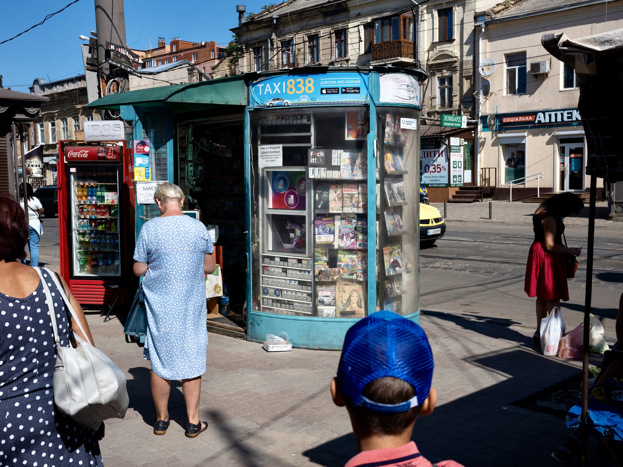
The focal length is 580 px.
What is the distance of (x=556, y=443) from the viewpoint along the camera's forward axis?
407 cm

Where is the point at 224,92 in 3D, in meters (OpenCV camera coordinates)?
(-0.97, -1.57, 6.51)

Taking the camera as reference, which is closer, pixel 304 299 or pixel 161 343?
pixel 161 343

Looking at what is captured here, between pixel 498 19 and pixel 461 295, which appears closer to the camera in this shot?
pixel 461 295

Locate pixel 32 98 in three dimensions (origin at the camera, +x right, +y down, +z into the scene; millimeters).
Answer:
(-4186, -2030, 8729)

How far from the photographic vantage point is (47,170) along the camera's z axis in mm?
46843

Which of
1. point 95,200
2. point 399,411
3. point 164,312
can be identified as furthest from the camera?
point 95,200

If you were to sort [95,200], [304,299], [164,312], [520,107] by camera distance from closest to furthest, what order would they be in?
[164,312] < [304,299] < [95,200] < [520,107]

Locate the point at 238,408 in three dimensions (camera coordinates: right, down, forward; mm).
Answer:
(-603, 1438, 4792)

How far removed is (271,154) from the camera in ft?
21.2

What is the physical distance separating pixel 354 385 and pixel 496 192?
30295mm

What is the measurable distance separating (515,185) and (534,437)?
27.1 metres

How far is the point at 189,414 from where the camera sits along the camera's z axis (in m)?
4.27

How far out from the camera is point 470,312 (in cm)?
843

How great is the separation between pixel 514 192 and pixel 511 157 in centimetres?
188

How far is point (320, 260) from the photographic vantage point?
21.1 ft

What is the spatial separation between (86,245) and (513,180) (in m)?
24.9

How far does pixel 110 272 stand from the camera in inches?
355

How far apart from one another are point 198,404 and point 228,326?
2.77 metres

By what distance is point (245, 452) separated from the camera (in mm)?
3963

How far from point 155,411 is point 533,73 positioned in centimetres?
2798

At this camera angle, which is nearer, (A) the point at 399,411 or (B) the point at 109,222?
(A) the point at 399,411

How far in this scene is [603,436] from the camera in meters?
3.23
